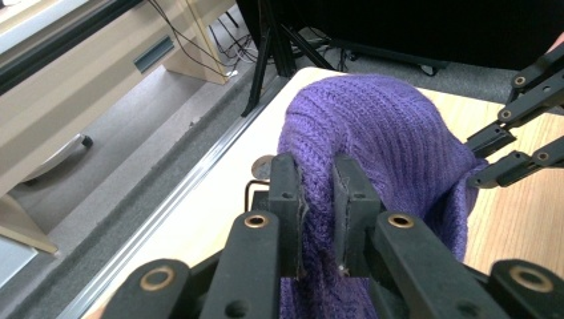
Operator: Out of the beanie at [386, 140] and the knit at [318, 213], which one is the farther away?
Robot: beanie
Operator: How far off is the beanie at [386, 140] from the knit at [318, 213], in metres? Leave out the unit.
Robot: 0.065
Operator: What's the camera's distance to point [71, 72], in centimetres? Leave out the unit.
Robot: 105.6
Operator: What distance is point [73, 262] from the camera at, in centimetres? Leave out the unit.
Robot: 115.1
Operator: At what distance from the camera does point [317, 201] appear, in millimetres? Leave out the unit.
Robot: 93
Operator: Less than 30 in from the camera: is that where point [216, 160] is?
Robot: No.
